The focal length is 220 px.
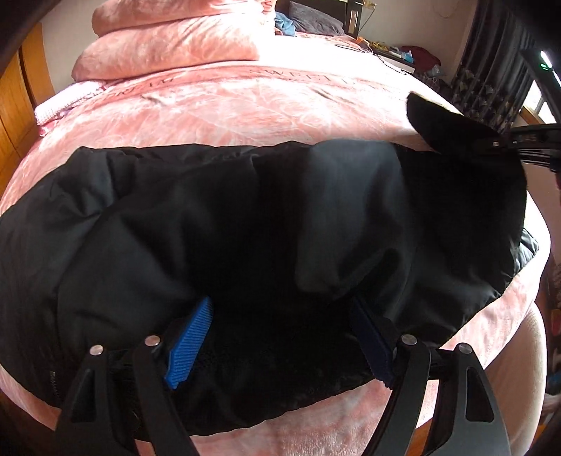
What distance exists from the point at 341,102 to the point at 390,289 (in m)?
0.335

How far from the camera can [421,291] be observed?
0.375 feet

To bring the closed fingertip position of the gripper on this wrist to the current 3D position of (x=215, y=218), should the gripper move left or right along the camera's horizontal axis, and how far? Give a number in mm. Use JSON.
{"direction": "left", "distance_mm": 35}

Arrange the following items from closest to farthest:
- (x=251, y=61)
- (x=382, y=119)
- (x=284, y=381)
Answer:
(x=284, y=381), (x=382, y=119), (x=251, y=61)

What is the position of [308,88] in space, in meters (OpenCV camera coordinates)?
(0.051, -0.275, 0.323)

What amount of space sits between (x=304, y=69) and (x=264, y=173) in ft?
1.574

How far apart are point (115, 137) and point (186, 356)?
320mm

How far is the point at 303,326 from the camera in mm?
111

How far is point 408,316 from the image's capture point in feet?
0.366

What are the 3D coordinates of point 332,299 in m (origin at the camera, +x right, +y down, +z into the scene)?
(0.027, 0.032, 0.108)

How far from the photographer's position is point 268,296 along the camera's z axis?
0.360 ft

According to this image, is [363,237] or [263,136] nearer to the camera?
[363,237]

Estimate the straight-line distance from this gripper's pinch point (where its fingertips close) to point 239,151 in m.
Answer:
0.140

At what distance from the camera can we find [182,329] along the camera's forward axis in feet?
0.257

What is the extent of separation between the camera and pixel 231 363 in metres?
0.099

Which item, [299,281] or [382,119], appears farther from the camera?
[382,119]

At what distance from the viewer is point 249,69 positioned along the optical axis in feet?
1.216

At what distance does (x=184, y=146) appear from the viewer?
190 millimetres

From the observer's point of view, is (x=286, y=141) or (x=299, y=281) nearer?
(x=299, y=281)

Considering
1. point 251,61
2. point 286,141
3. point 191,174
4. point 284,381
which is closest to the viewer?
point 284,381

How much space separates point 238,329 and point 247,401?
0.042 m

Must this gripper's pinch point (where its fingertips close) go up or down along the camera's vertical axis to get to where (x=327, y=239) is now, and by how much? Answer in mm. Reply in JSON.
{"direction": "up", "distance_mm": 34}

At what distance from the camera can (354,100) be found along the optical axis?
1.061ft

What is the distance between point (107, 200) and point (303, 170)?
156 millimetres

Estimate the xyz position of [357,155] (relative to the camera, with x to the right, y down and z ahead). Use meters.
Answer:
(0.054, -0.058, 0.135)

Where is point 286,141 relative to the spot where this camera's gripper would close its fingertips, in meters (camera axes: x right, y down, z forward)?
(0.007, -0.143, 0.092)

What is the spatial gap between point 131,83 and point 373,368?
2.293ft
